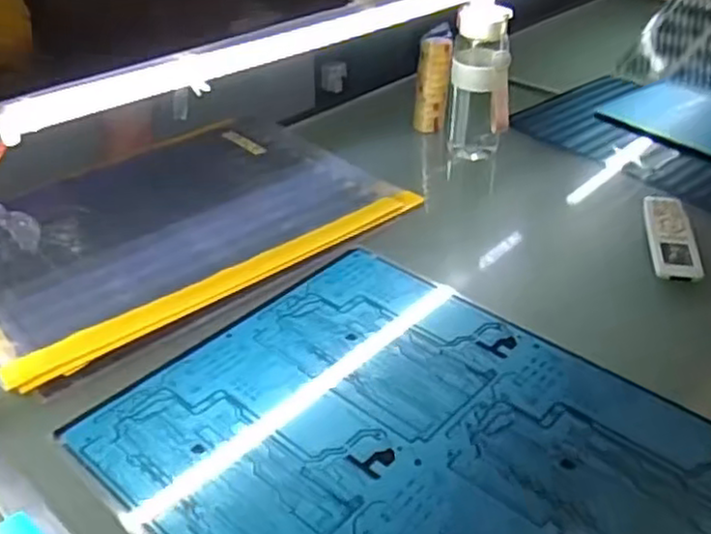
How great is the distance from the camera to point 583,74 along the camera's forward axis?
201.2 centimetres

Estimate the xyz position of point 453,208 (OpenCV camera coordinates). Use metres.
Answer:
(0.165, -0.098, 1.205)

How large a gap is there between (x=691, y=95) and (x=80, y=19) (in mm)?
1152

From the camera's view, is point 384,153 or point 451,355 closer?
point 451,355

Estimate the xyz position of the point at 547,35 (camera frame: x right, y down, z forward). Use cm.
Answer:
(54.4, -65.7, 203.7)

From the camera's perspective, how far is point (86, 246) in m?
0.946

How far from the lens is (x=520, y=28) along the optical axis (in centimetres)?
205.2

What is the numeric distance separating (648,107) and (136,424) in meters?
0.974

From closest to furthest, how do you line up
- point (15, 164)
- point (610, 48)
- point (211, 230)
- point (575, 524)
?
point (575, 524) → point (211, 230) → point (15, 164) → point (610, 48)

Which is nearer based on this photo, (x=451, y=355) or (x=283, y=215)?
(x=451, y=355)

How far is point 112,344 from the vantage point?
2.481 feet

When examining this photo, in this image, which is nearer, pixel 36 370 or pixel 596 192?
pixel 36 370

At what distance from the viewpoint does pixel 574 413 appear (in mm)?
674

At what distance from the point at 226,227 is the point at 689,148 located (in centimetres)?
68.5

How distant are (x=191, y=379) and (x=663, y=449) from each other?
0.445 meters

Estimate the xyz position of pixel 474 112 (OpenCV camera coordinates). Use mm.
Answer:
(181, -233, 1086)

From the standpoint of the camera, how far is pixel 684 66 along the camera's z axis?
1.158 m

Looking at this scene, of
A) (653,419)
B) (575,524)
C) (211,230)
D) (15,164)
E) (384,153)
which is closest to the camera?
(575,524)

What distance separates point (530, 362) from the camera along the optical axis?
28.90 inches

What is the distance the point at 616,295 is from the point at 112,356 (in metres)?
1.175

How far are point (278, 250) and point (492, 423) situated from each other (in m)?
0.358

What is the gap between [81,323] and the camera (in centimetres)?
77.5

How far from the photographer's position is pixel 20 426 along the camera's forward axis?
660mm
